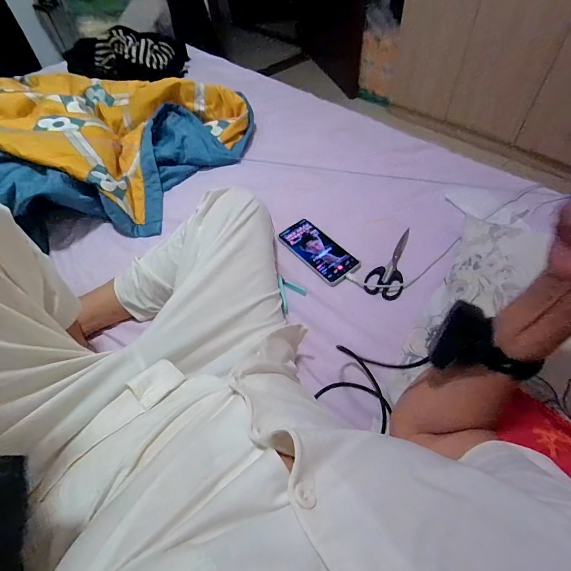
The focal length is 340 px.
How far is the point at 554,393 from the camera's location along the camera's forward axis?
39.6cm

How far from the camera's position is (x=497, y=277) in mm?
491

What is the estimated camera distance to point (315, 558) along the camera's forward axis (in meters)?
0.18

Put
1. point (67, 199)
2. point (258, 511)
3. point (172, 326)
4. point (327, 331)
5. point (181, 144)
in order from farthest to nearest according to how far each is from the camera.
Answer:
point (181, 144) → point (67, 199) → point (327, 331) → point (172, 326) → point (258, 511)

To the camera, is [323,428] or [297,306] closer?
[323,428]

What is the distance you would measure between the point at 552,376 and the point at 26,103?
1.12 m

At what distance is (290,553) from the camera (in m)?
0.18

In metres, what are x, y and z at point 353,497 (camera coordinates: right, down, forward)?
(0.044, 0.137, 0.215)

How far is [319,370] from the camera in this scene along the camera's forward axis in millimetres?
520

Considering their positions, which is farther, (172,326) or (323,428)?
(172,326)

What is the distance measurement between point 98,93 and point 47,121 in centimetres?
26.0

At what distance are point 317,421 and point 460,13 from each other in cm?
193.4

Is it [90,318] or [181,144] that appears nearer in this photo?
[90,318]

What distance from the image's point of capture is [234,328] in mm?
461

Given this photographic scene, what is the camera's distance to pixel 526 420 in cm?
36.9

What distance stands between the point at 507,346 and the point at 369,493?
220 mm

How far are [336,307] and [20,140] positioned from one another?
0.69 metres

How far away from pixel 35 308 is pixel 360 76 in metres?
2.53

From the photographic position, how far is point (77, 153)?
27.17 inches

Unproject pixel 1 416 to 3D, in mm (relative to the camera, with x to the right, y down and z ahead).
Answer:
(-223, 103, 269)

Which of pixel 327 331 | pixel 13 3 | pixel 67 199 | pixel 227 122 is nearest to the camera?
pixel 327 331

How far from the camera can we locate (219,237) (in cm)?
53.6

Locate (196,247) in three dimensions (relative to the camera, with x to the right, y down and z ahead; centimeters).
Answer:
(-14.2, -6.1, 54.5)
